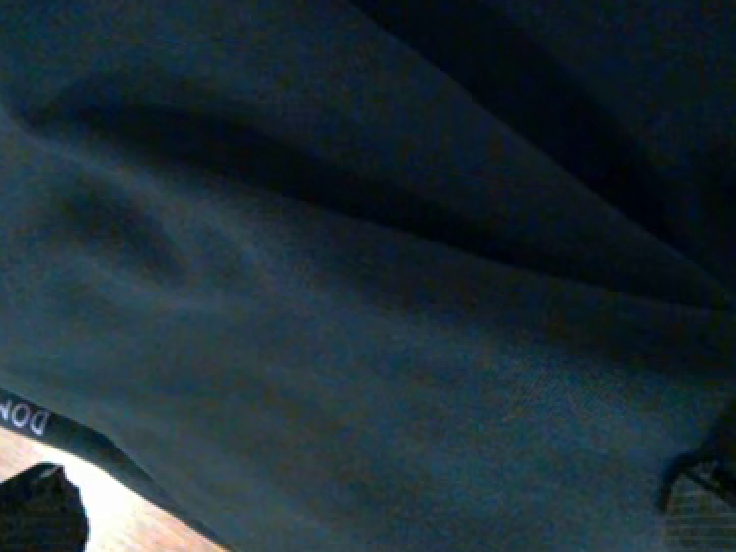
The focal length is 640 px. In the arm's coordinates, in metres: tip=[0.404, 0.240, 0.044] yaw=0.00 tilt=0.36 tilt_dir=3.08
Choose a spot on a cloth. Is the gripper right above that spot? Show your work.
Cloth: at (340, 207)
Spot straight below the gripper: (420, 405)
Offset right in the picture ≈ -0.016 m
Offset up in the picture ≈ 0.035 m
Picture right, in the arm's axes = (cos(yaw), sin(yaw)) = (cos(0.00), sin(0.00)) = (1.000, 0.000)
Picture up, in the arm's axes = (-sin(yaw), cos(yaw)) = (0.000, 1.000)
Move = offset right * picture right + offset up * picture up = -0.016 * (1.000, 0.000) + 0.035 * (0.000, 1.000) = (-0.016, 0.035) m
New position = tip + move = (0.404, 0.240) + (-0.016, 0.035) = (0.388, 0.275) m
Length of the move = sqrt((-0.016)^2 + 0.035^2) = 0.038 m
Lined up (within 0.02 m)? 0.038 >= 0.02, so no
